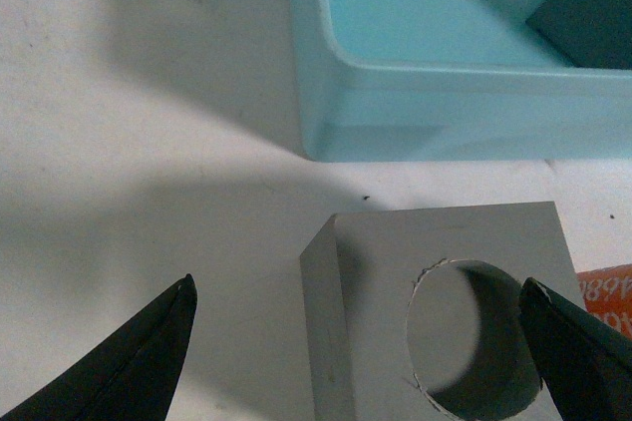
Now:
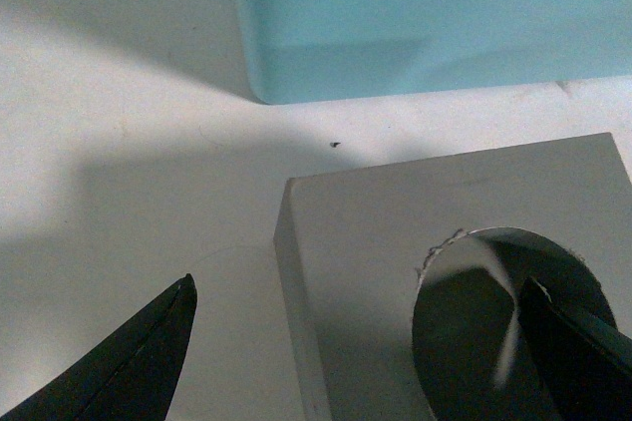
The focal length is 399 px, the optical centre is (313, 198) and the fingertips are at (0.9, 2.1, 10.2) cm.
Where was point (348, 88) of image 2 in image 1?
[381, 154]
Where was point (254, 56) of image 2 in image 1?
[316, 128]
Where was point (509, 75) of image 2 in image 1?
[507, 153]
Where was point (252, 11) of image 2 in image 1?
[324, 104]
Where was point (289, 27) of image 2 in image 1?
[350, 115]
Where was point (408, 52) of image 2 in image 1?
[431, 135]
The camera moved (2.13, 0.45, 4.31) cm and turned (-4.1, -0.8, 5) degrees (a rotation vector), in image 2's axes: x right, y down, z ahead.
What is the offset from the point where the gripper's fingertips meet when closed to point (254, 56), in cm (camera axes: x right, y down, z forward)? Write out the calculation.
Match in image 1: (316, 128)
Lens distortion: small
With the camera's turn undone = (316, 128) rotated by (4.1, 0.8, -5) degrees = (314, 98)
Shift in x = 314 - 254 = 60 px
Pixels from centre = 314 - 313 = 1 px
Depth = (focal length · move right - pixels from centre · move ahead) / shift = (399 · 2.13 - 1 · 4.31) / 60 = (849.87 - 4.31) / 60 = 845.56 / 60 = 14.1 cm
Right of the camera = (x - centre x) · depth / focal length = (254 - 313) · 14.1 / 399 = -2.1 cm
Down from the camera = (y - centre y) · depth / focal length = (56 - 198) · 14.1 / 399 = -5.0 cm
From the fingertips = (right, down, depth) - fingertips = (-2.1, -5.0, 14.1) - (0.9, 2.1, 10.2) = (-3.0, -7.1, 3.9) cm
If I closed now, would that point be between the fingertips? no
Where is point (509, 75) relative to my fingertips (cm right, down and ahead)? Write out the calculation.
Match in image 1: (507, 153)
Lens distortion: small
With the camera's turn undone = (507, 153) rotated by (4.1, 0.8, -5) degrees = (510, 106)
Shift in y = 106 - 75 = 31 px
Pixels from centre = 106 - 198 = -92 px
Depth = (focal length · move down - pixels from centre · move ahead) / shift = (399 · 0.45 - (-92) · 4.31) / 31 = (179.55 - (-396.52)) / 31 = 576.07 / 31 = 18.6 cm
Right of the camera = (x - centre x) · depth / focal length = (509 - 313) · 18.6 / 399 = 9.1 cm
Down from the camera = (y - centre y) · depth / focal length = (75 - 198) · 18.6 / 399 = -5.7 cm
From the fingertips = (right, down, depth) - fingertips = (9.1, -5.7, 18.6) - (0.9, 2.1, 10.2) = (8.2, -7.8, 8.4) cm
If I closed now, would that point be between the fingertips? no
